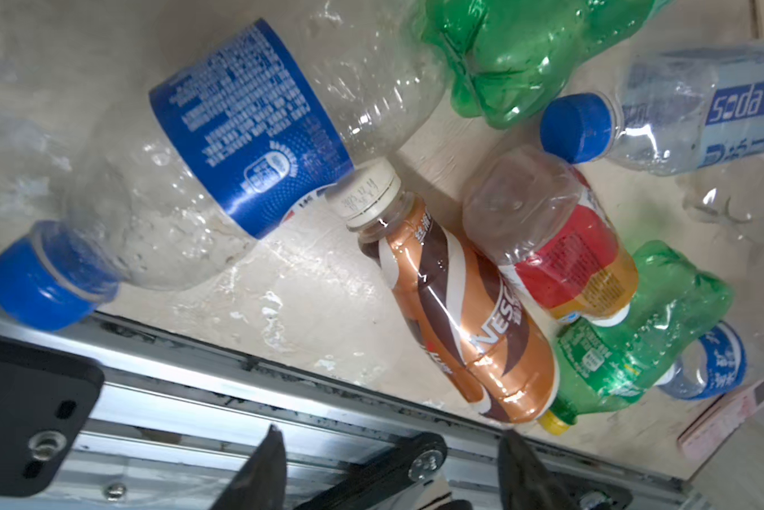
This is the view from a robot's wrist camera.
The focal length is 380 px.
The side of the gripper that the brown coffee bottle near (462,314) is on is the right.
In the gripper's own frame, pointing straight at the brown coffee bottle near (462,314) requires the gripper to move down.
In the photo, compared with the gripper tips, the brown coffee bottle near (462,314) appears higher.
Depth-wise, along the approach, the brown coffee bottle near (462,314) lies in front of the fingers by 3.2 in.
